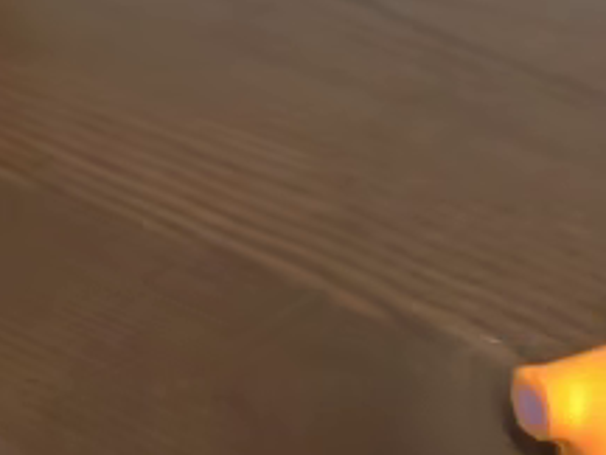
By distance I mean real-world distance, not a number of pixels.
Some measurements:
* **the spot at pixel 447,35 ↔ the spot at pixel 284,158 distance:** 6 inches
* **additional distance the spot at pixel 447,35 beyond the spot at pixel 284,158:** 4 inches
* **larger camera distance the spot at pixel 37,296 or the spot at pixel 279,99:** The spot at pixel 279,99
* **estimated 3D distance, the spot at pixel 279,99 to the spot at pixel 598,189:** 6 inches
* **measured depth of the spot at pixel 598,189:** 17 inches
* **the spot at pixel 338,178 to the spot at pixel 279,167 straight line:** 1 inch
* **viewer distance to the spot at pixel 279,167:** 16 inches
